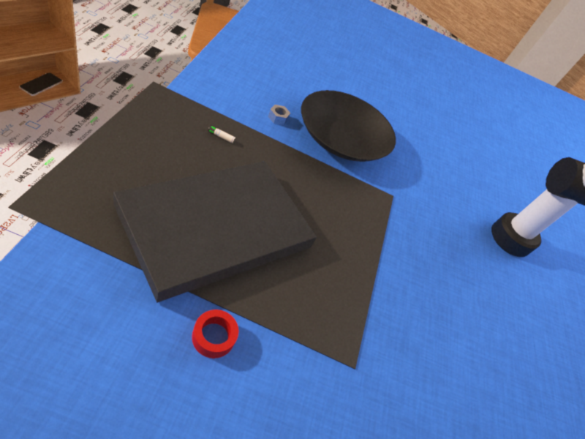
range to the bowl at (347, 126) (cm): 79.7
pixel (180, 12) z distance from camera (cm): 250.9
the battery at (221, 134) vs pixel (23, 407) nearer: pixel (23, 407)
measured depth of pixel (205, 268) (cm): 49.1
